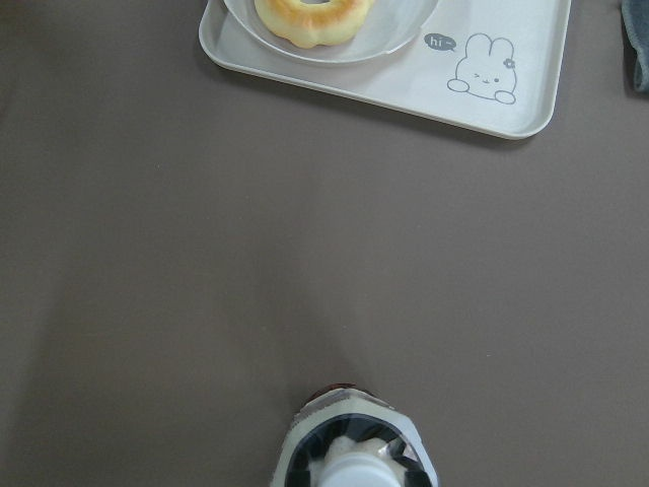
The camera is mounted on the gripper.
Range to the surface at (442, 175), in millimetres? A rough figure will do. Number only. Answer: 387
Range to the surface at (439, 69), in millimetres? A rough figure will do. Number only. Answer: 407
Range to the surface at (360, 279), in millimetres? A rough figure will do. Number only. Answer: 366
